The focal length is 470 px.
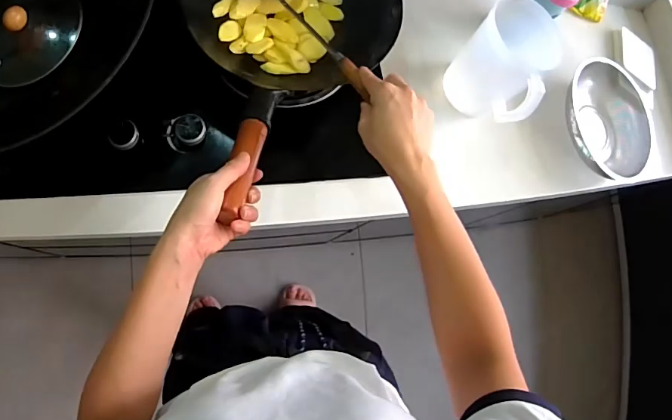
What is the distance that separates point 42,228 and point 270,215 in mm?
366

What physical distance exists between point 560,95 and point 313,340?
2.321 ft

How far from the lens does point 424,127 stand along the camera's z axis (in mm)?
477

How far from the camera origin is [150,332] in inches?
16.33

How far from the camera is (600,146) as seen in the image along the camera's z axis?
32.82 inches

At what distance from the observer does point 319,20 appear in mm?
683

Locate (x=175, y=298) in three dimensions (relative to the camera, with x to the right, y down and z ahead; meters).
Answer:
(-0.155, 0.090, 0.437)

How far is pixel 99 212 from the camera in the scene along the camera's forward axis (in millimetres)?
659

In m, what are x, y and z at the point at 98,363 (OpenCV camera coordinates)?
(-0.222, 0.157, 0.395)

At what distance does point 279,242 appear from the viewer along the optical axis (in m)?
1.429

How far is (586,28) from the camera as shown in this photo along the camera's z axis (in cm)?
91.9

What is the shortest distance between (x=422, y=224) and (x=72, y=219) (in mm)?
533

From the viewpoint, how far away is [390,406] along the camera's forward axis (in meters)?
0.337

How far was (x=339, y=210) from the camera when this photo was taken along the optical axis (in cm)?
71.6

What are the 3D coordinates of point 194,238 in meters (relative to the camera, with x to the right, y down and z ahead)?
(-0.137, 0.029, 0.439)
